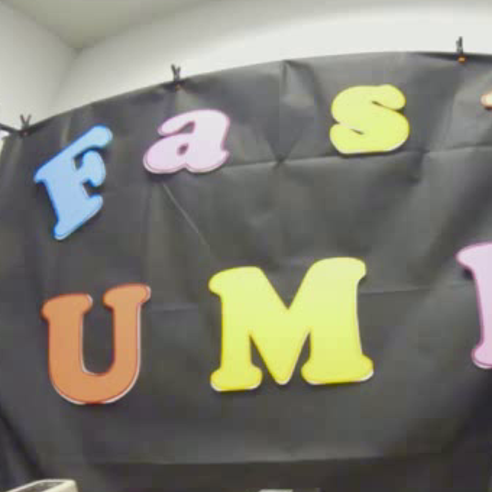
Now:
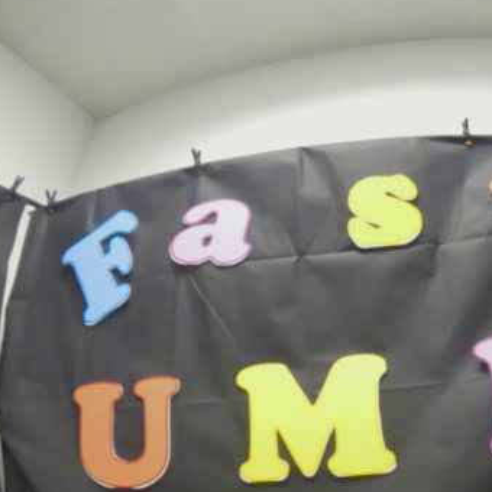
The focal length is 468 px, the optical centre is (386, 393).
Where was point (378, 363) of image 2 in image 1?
[357, 267]
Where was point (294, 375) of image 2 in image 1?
[269, 279]
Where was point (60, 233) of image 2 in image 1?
[32, 154]
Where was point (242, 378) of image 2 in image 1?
[215, 283]
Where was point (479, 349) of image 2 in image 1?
[464, 256]
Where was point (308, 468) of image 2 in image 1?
[282, 375]
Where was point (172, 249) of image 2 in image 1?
[147, 159]
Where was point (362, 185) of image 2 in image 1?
[347, 94]
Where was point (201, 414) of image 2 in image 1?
[172, 321]
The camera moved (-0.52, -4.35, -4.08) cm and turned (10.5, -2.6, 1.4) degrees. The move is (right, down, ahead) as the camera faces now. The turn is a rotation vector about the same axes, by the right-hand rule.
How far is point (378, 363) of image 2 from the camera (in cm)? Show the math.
In image 1: (357, 267)
Lens distortion: too large to triangulate
Depth ≈ 109.0 cm
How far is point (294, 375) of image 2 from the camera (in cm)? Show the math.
In image 1: (269, 279)
Lens distortion: too large to triangulate
Depth ≈ 108.9 cm
